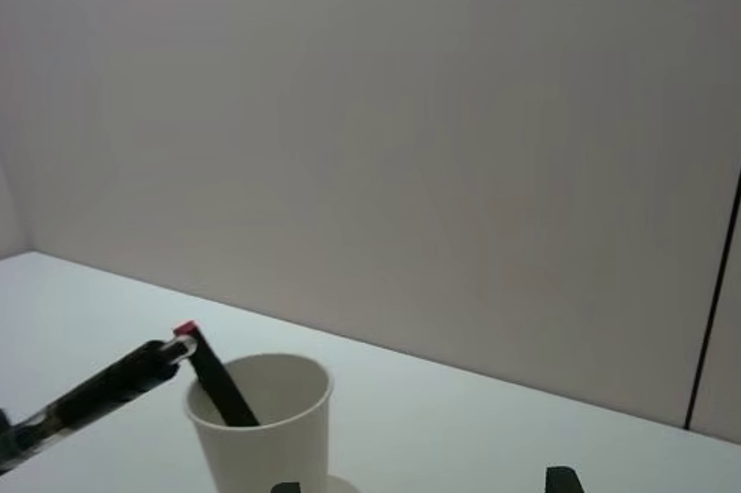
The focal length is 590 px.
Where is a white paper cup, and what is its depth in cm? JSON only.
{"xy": [284, 387], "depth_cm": 39.7}
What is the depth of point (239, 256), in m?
0.697
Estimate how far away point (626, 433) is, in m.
0.498
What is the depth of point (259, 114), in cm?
59.9
